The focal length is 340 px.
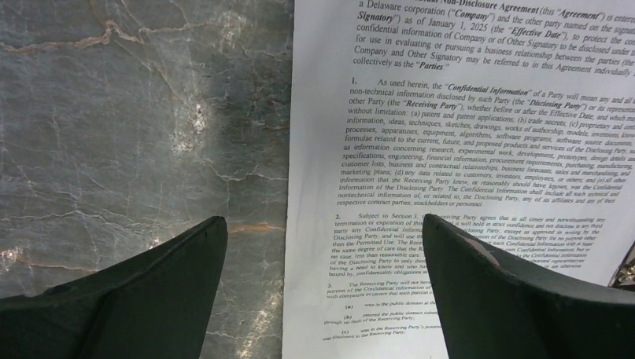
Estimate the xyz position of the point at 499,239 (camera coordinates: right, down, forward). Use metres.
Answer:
(0.106, 0.035, 0.195)

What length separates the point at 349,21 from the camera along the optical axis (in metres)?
0.14

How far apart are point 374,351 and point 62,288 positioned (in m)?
0.20

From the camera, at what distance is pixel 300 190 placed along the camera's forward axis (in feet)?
0.56

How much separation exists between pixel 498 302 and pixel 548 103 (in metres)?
0.12

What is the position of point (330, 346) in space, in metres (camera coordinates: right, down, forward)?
(0.008, 0.112, 0.224)

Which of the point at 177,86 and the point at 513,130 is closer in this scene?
the point at 177,86

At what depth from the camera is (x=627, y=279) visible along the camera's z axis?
217 mm

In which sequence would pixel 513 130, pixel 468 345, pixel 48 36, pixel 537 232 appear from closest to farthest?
pixel 468 345, pixel 48 36, pixel 513 130, pixel 537 232

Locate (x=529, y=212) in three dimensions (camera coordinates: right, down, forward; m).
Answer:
(0.121, 0.019, 0.188)

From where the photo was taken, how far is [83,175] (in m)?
0.16

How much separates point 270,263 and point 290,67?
107 millimetres

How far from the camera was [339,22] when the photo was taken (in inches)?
5.41

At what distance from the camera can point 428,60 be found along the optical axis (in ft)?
0.49

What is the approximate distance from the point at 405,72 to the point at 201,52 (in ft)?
0.29

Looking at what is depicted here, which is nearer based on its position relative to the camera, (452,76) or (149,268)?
(149,268)

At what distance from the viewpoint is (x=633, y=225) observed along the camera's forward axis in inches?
7.78

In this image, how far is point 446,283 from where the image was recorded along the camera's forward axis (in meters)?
0.12

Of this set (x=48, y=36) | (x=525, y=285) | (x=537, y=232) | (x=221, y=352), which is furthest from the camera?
(x=221, y=352)

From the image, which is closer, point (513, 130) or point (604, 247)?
point (513, 130)

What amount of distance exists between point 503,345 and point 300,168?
0.365 feet

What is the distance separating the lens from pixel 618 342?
5.0cm

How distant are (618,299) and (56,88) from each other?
0.19 m
